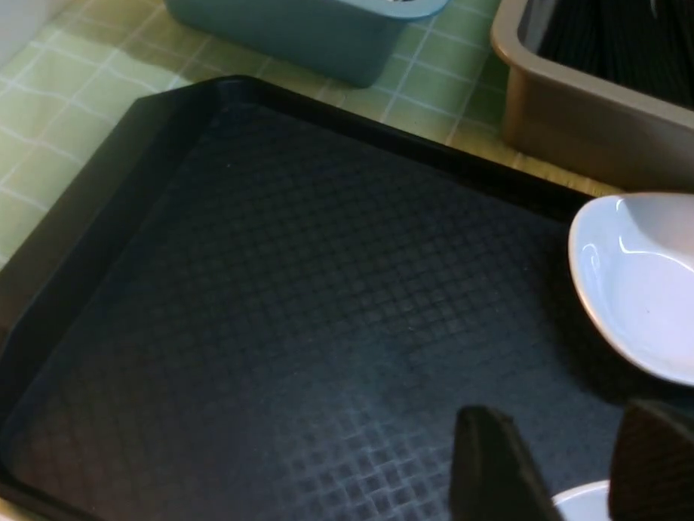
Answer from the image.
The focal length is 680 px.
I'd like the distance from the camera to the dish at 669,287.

Approximately 42 centimeters.

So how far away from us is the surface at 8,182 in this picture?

Approximately 42 centimeters.

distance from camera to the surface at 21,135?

Approximately 44 centimeters.

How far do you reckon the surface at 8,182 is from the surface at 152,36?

Approximately 16 centimeters.

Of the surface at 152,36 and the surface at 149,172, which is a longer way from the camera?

The surface at 152,36.

